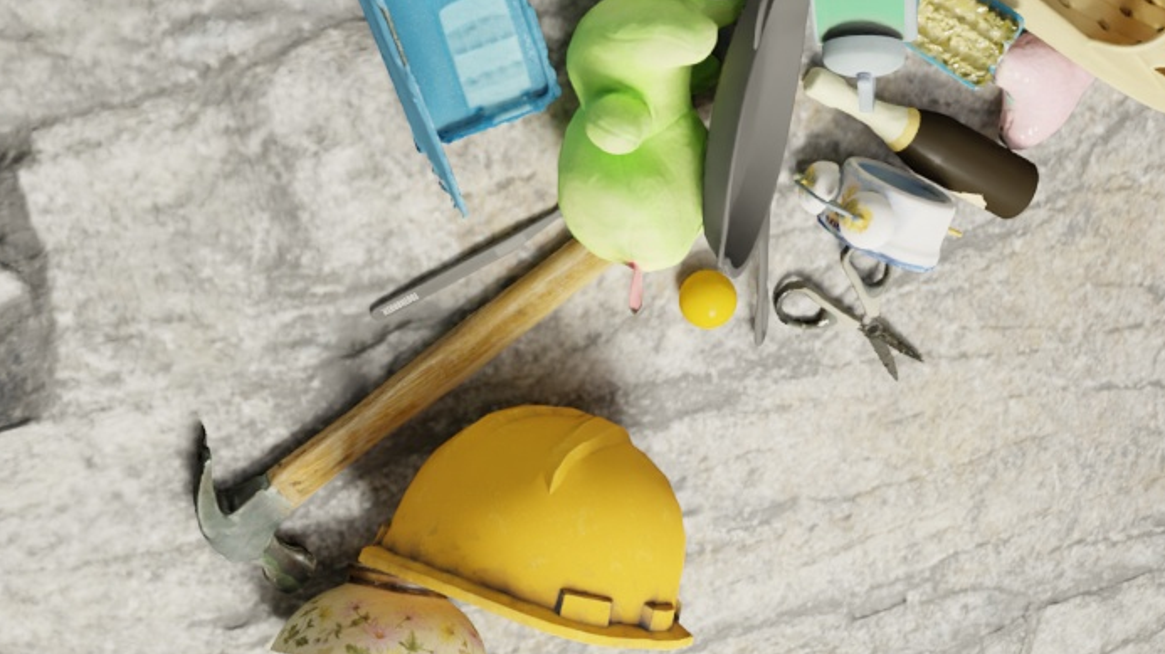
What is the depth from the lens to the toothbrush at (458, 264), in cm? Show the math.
Edge pixels: (370, 316), (561, 214)
Physical span across the view: about 13.6 cm
Apparent span = sqrt((561 - 370)^2 + (316 - 214)^2) = 217 px
Focal length: about 1540 px
Distance = focal length * physical span / apparent span = 1540 * 13.6 / 217 = 96.5 cm
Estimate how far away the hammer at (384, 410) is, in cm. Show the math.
Edge pixels: (570, 237), (252, 564)
Physical span across the view: about 29.1 cm
Apparent span = sqrt((570 - 252)^2 + (564 - 237)^2) = 456 px
Distance = focal length * physical span / apparent span = 1540 * 29.1 / 456 = 98.3 cm
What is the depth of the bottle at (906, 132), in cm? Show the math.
Edge pixels: (804, 74), (1032, 198)
Physical span across the view: about 17.5 cm
Apparent span = sqrt((1032 - 804)^2 + (198 - 74)^2) = 260 px
Distance = focal length * physical span / apparent span = 1540 * 17.5 / 260 = 103.7 cm
